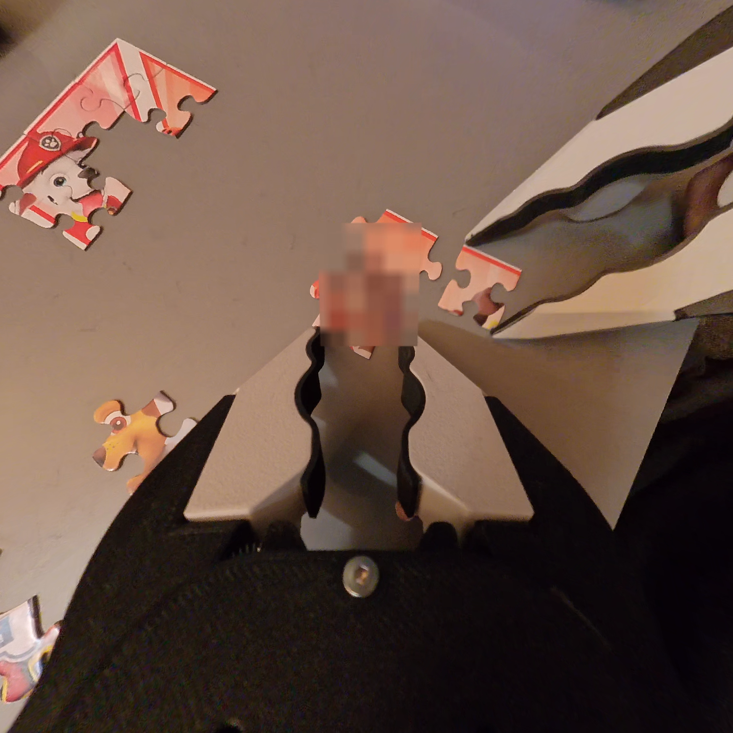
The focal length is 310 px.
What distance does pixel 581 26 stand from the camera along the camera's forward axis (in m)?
0.201

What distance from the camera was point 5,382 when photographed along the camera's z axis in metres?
0.139

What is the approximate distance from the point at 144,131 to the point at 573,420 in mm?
274

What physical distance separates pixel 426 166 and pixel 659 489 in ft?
0.729

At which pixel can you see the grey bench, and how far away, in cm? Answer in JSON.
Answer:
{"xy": [277, 159], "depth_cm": 17.0}

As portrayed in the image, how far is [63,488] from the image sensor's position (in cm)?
13.3

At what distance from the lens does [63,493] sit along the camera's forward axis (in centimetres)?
13.2

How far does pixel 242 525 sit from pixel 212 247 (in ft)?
0.474

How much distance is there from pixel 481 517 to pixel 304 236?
15.2cm

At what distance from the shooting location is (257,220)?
6.40 inches

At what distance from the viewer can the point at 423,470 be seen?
0.236 ft

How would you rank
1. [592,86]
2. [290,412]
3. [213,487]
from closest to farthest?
[213,487] < [290,412] < [592,86]

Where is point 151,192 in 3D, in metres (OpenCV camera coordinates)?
(-0.113, -0.092, 0.162)

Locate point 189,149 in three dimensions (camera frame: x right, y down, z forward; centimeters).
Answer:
(-9.7, -11.8, 16.8)

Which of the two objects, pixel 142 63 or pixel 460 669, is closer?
pixel 460 669

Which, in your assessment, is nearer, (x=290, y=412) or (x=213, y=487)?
(x=213, y=487)

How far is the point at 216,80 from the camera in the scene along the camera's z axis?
177 millimetres

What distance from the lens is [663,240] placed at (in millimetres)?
175
